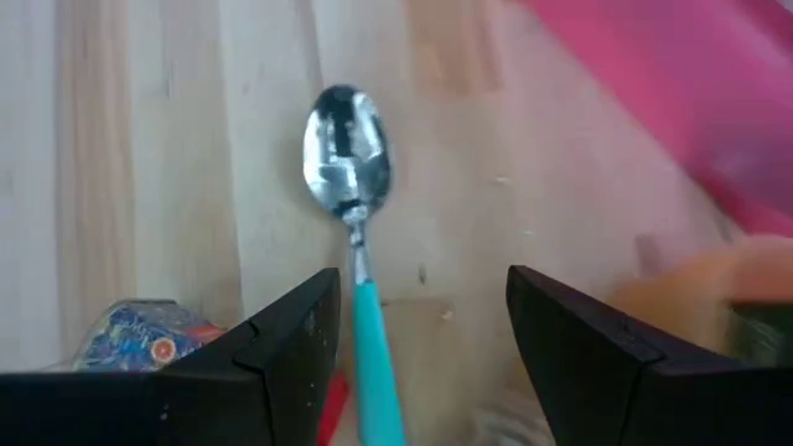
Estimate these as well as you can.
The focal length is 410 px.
Tell me if the tool tip is pointed at the teal-handled spoon located at (350, 141) with no more than 3 cm of miss. Reply YES or NO. -> NO.
Tell me if the tool tip is pointed at the tin located at (136, 337) with no more than 5 cm of miss. Reply YES or NO. -> NO.
How deep is the tin located at (136, 337) relative to the fingertips, in the gripper's pointing direction? -> About 1.1 cm.
how much further forward from the jaw tips to the teal-handled spoon located at (350, 141) -> The teal-handled spoon located at (350, 141): 7.4 cm.
